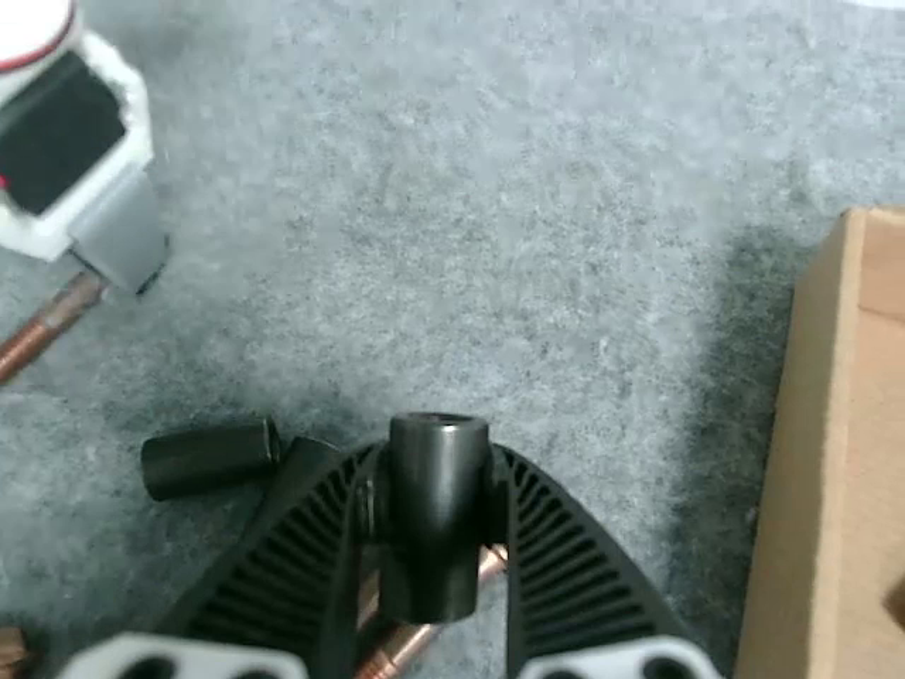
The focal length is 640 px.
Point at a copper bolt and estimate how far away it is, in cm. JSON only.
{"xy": [79, 296], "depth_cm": 20.6}
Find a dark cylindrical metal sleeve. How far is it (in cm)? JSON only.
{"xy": [187, 463], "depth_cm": 17.0}
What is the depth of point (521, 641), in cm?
8.0
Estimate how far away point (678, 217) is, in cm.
24.3
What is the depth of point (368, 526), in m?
0.111
